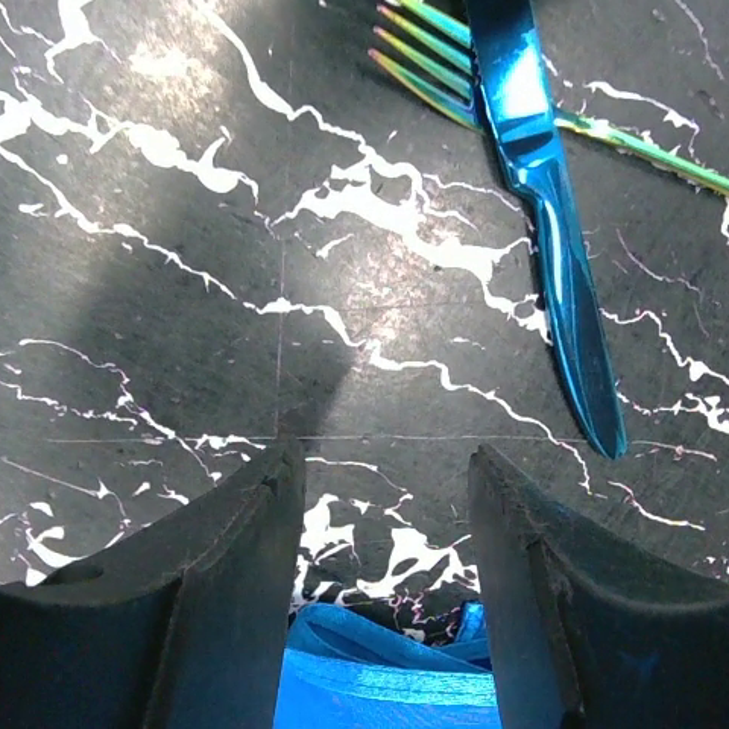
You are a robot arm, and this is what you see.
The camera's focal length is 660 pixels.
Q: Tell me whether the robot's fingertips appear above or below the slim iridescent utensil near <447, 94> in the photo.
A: below
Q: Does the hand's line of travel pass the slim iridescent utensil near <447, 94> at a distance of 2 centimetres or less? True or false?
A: false
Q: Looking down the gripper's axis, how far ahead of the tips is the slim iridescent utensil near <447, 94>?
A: about 0.10 metres
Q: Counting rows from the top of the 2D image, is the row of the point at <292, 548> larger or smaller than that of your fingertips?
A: larger
